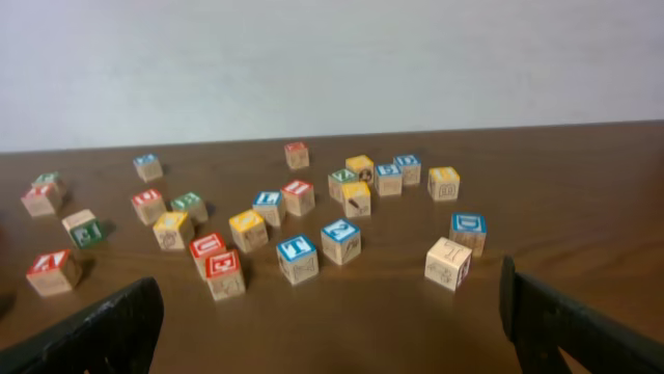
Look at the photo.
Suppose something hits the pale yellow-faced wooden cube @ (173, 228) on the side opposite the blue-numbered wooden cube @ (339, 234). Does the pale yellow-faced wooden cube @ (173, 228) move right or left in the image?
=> Right
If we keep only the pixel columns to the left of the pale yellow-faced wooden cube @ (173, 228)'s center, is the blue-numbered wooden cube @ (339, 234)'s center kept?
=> No
